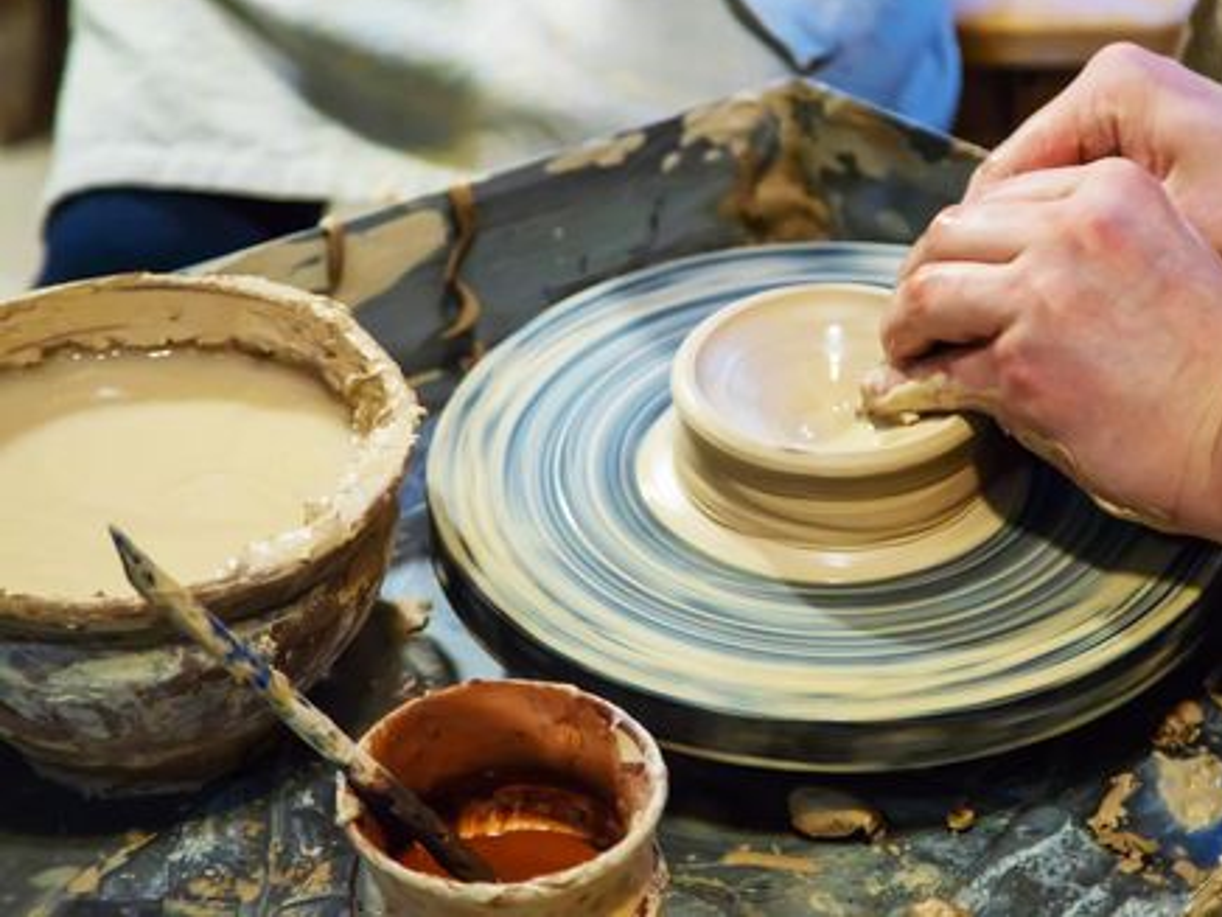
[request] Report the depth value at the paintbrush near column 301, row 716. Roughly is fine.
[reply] It's about 86 cm away.
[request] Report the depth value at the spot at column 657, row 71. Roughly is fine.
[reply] It's about 143 cm away.
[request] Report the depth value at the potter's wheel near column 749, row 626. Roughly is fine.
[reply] It's about 101 cm away.
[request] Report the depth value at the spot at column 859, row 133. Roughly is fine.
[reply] It's about 125 cm away.
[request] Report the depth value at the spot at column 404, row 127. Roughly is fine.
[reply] It's about 143 cm away.
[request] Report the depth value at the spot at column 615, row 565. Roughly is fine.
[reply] It's about 104 cm away.
